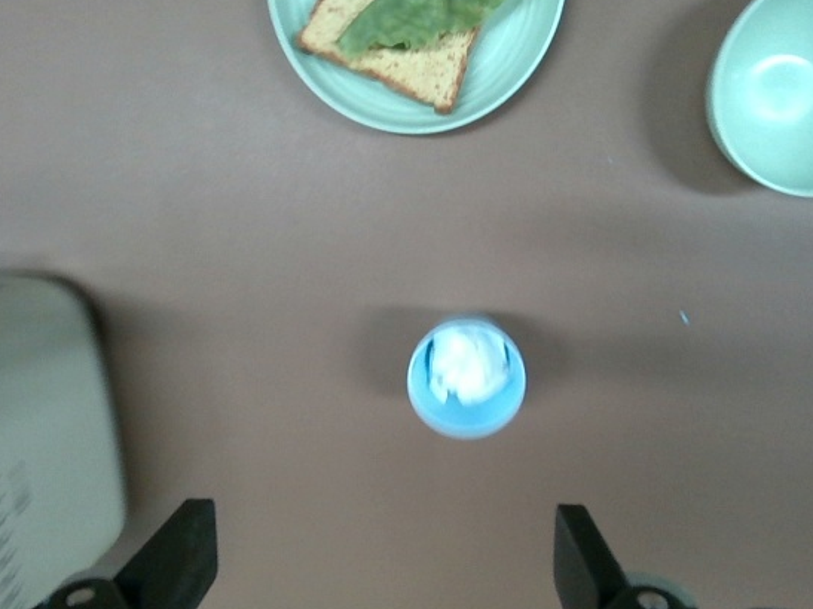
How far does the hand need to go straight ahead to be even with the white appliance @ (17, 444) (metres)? 0.207 metres
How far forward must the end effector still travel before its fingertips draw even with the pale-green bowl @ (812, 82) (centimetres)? 23.7 centimetres
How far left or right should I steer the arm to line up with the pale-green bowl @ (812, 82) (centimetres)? 27.1 centimetres to the right
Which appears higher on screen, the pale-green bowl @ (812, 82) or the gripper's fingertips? the pale-green bowl @ (812, 82)
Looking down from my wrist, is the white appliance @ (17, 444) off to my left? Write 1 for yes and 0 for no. 1
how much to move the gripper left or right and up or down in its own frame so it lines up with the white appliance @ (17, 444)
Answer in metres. 0.256 metres to the left and 0.040 metres down
